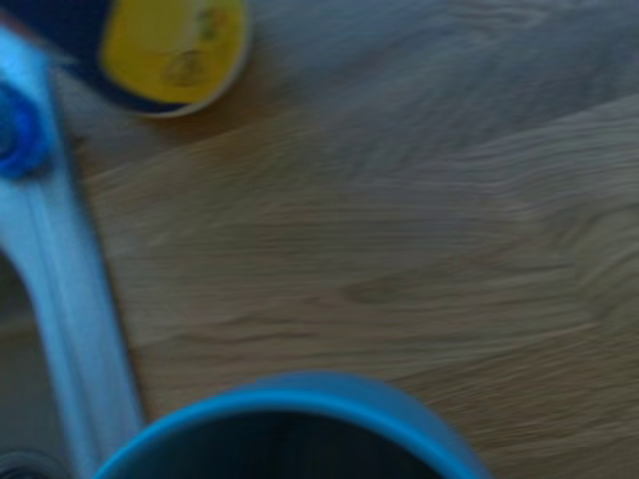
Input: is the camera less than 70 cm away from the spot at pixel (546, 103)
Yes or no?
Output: yes
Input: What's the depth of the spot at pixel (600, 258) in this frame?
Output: about 31.0 cm
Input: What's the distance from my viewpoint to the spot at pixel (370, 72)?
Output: about 35.3 cm
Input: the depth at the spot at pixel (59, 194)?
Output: about 37.3 cm
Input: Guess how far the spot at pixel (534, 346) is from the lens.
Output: about 30.9 cm
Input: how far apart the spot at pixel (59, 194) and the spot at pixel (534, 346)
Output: about 29.1 cm
